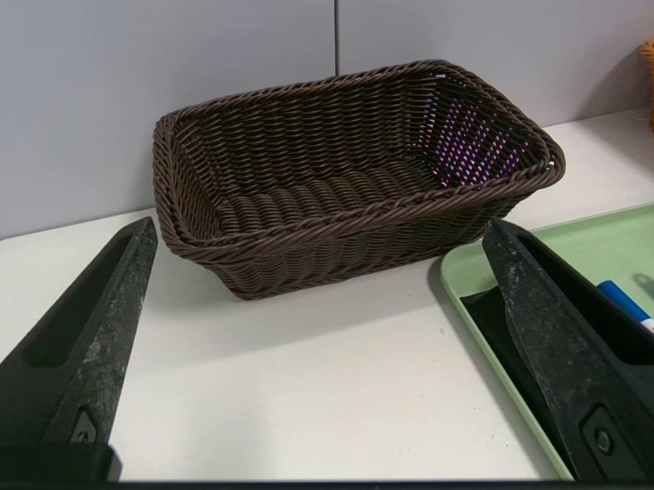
farther from viewpoint the dark basket @ (352, 177) vs the spot at pixel (635, 361): dark basket @ (352, 177)
the spot at pixel (355, 405) range from camera (cm): 31
distance camera to the spot at pixel (98, 123) (cm): 39
d(the dark basket @ (352, 177), the spot at pixel (494, 76)) (cm): 18
